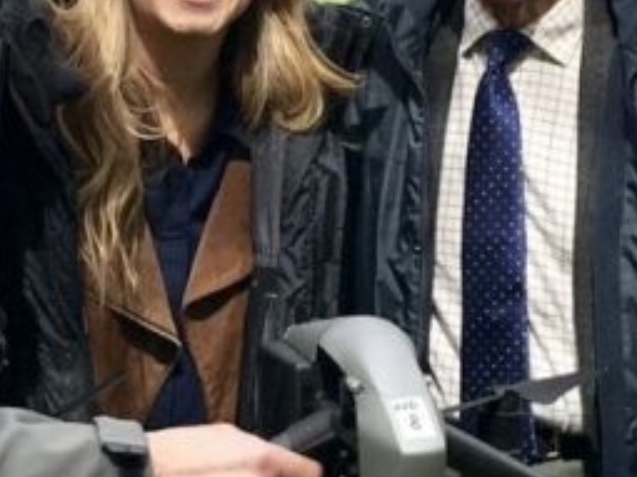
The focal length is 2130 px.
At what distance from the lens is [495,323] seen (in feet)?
11.7

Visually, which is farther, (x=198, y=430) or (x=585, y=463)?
(x=585, y=463)

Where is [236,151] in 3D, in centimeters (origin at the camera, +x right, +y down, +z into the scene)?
(-14, -15, 360)

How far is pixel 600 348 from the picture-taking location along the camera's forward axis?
11.3ft

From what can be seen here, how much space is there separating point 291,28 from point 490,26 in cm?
34

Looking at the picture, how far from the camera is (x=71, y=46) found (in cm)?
354

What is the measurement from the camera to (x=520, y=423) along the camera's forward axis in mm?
3355

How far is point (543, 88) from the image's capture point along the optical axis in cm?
358

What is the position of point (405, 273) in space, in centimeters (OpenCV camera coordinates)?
(14, 6, 357)

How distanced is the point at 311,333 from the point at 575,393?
114cm

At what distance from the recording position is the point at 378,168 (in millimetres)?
3614

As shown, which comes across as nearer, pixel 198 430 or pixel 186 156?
pixel 198 430

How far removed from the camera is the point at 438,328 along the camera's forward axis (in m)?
3.62

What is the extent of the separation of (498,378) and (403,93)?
51cm

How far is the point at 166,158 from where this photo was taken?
3564mm

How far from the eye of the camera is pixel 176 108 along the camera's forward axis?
12.0 feet

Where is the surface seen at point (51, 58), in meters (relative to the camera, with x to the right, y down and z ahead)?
(-0.42, -0.28, 3.34)

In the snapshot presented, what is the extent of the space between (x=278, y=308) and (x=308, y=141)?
1.02 ft

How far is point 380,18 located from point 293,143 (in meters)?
0.28

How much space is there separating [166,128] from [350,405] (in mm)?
1326
